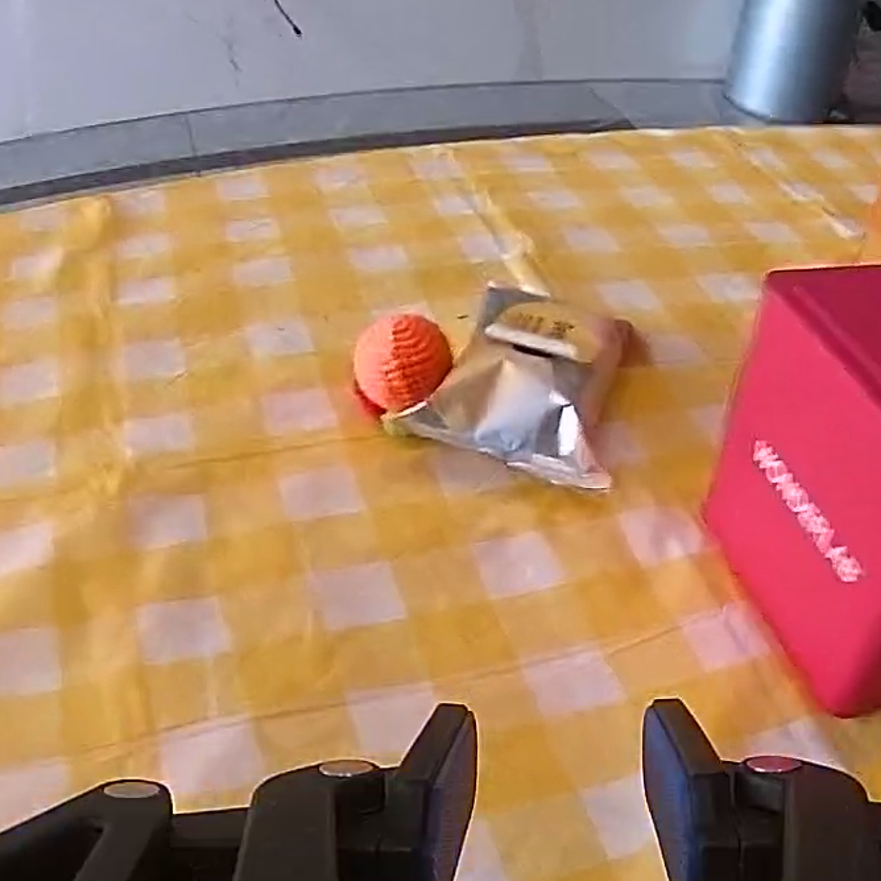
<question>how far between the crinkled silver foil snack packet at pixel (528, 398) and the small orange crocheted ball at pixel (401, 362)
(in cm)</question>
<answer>around 5.3 cm</answer>
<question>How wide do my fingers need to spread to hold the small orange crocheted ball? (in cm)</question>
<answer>around 4.4 cm</answer>
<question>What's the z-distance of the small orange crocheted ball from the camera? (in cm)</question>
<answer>around 39.1 cm</answer>
